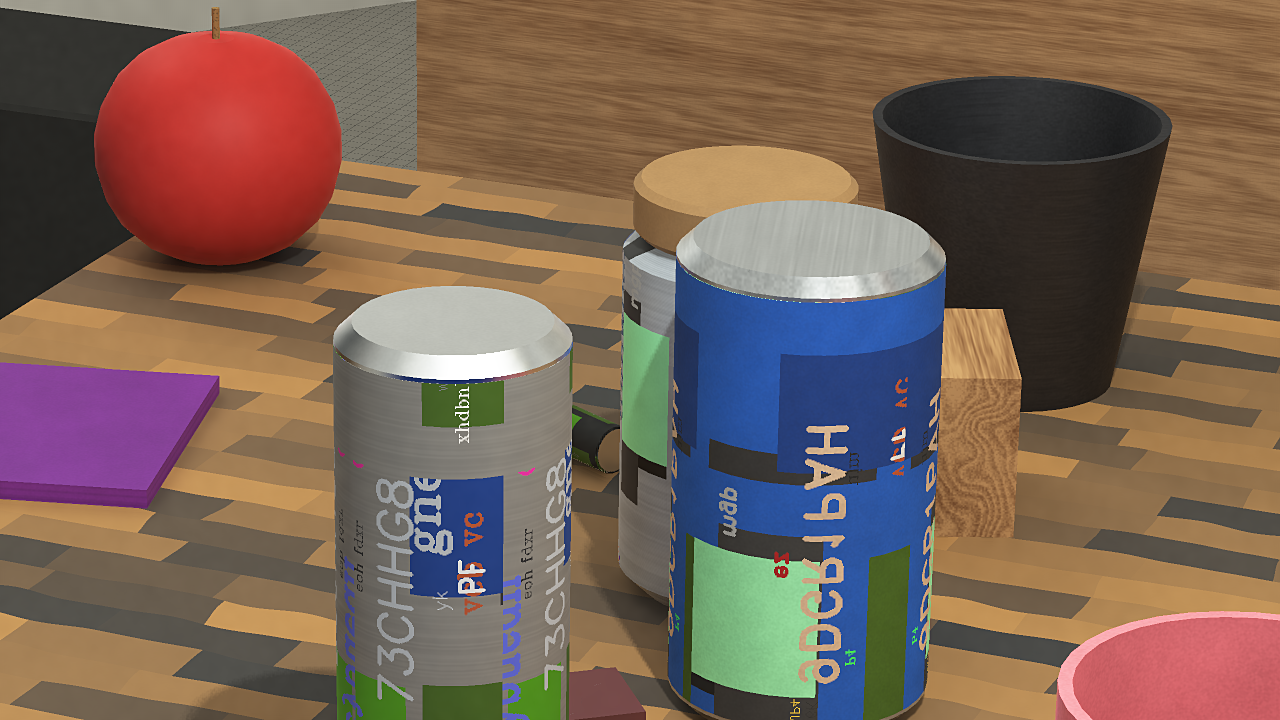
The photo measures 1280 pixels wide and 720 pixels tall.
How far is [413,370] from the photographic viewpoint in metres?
0.871

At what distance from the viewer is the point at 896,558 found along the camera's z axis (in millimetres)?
990

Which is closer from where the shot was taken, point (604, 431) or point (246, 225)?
point (604, 431)

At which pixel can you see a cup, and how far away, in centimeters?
(1031, 213), 118.2 centimeters

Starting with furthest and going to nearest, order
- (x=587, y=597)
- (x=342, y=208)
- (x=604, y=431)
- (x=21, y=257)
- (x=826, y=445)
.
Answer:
(x=21, y=257)
(x=342, y=208)
(x=604, y=431)
(x=587, y=597)
(x=826, y=445)

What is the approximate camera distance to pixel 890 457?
978mm

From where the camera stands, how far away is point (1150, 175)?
119.8cm

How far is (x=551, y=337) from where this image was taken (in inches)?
34.88

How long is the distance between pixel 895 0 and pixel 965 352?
39.8 centimetres

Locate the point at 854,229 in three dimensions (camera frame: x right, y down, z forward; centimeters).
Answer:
(5.3, -3.2, 99.3)

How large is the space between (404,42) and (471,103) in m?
3.126

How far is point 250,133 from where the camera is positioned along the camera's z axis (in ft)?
4.222

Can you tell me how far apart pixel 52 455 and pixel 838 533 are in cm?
27.9

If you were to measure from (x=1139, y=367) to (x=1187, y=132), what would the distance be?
245mm

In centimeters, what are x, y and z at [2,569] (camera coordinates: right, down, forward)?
(-17.3, 5.7, 109.3)

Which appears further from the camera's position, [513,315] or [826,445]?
[826,445]

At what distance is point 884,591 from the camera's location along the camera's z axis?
99.1cm

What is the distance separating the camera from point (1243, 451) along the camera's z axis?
3.899ft
